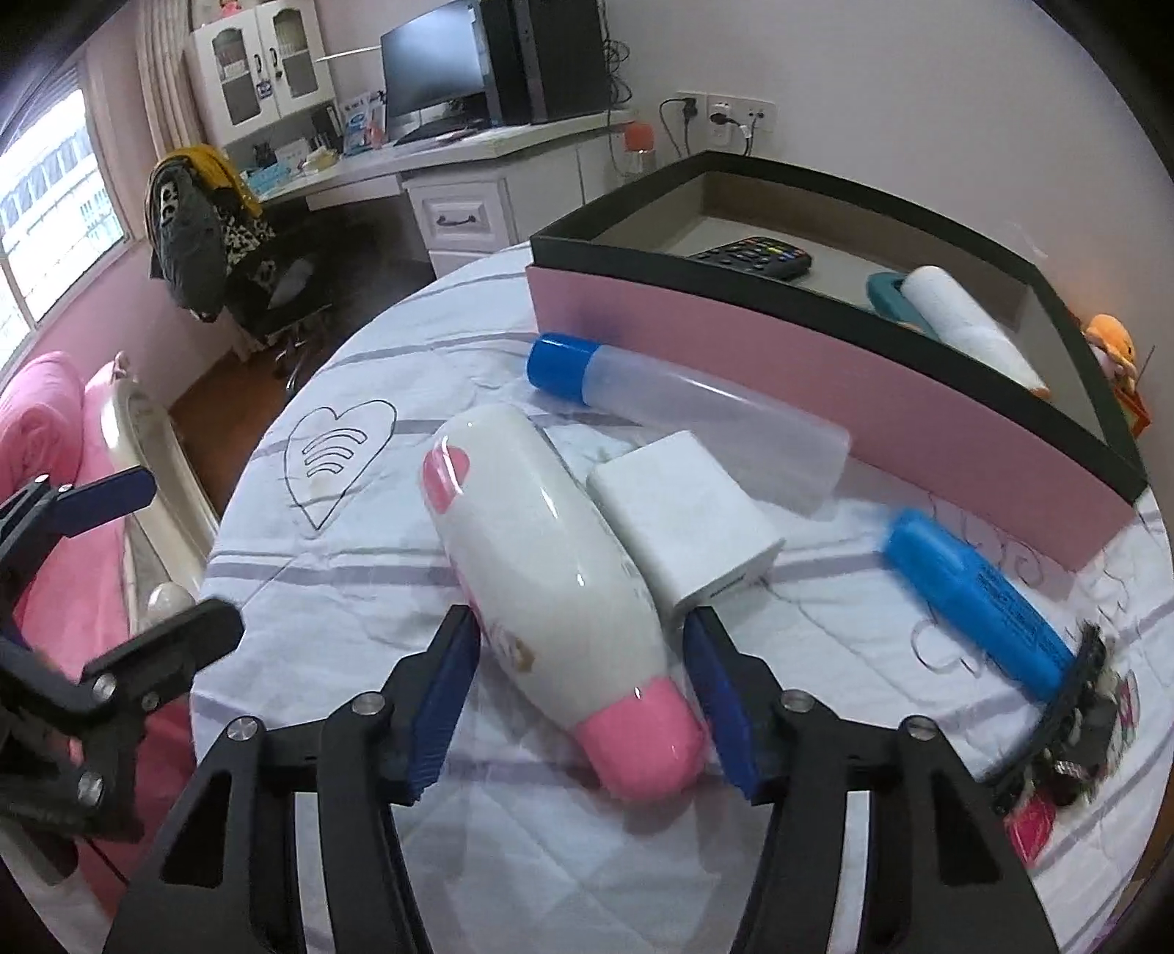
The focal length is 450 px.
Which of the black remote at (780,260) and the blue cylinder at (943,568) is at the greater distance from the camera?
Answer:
That's the black remote.
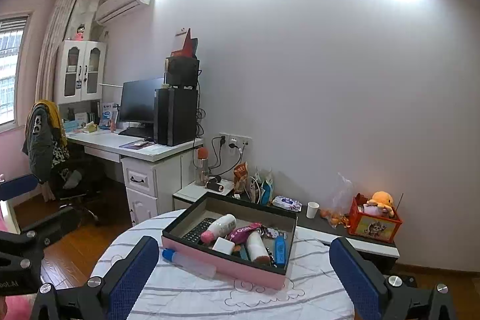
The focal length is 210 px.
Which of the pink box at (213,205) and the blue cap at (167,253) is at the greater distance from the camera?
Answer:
That's the pink box.
